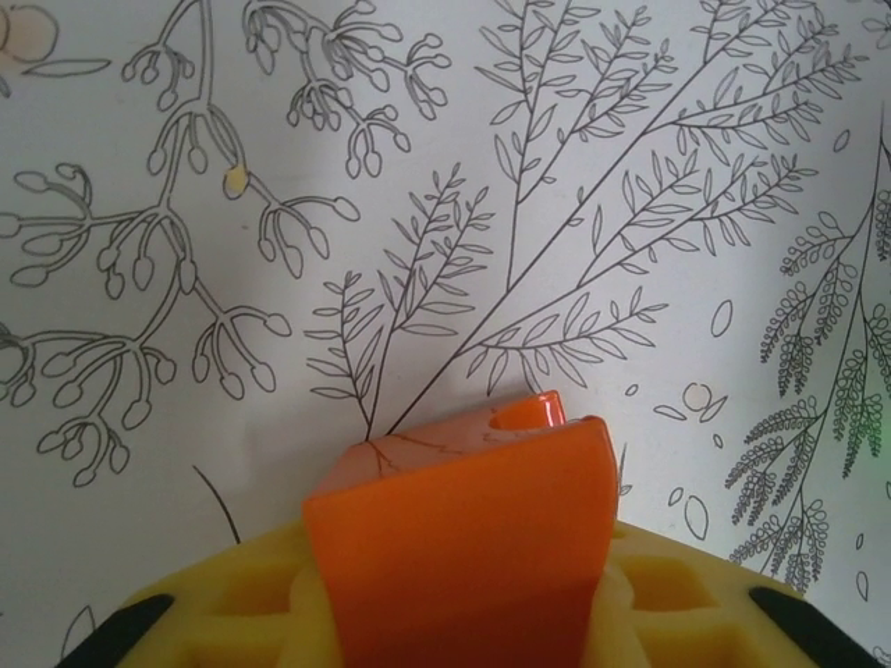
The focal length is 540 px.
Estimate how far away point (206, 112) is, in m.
0.094
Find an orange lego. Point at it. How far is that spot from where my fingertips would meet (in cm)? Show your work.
Where the fingertips would meet: pixel (460, 533), depth ≈ 9.4 cm
Orange lego: pixel (460, 532), depth ≈ 6.5 cm
Ahead = object depth - fingertip depth = 6.5 - 9.4 = -2.9 cm
Right of the fingertips ≈ -0.1 cm
Down from the fingertips ≈ -1.1 cm
Distance = sqrt(ahead^2 + right^2 + down^2) = sqrt((-2.9)^2 + (-0.1)^2 + (-1.1)^2) = 3.1 cm
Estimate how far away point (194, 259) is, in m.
0.093
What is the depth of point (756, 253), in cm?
11.0
